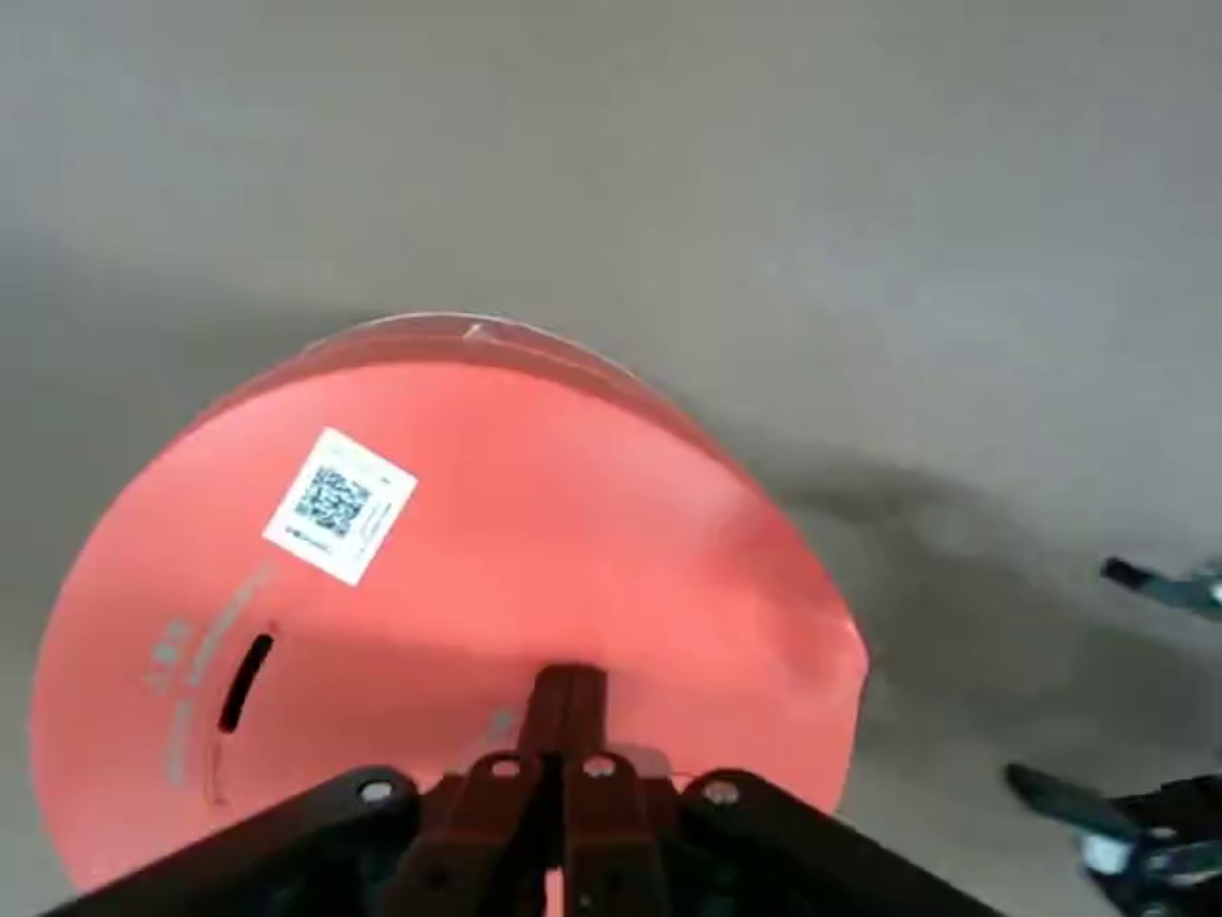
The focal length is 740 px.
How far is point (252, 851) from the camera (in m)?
0.09
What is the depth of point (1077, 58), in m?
0.32
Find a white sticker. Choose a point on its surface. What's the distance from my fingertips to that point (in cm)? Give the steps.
Where the fingertips would meet: pixel (575, 709), depth: about 15.6 cm
White sticker: pixel (338, 501), depth: about 14.5 cm
Forward = object depth - fingertip depth = 14.5 - 15.6 = -1.1 cm
Right of the fingertips: about -4.6 cm
Down from the fingertips: about -4.4 cm
Straight-line distance = sqrt(forward^2 + right^2 + down^2) = sqrt((-1.1)^2 + (-4.6)^2 + (-4.4)^2) = 6.5 cm
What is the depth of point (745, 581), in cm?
15.6
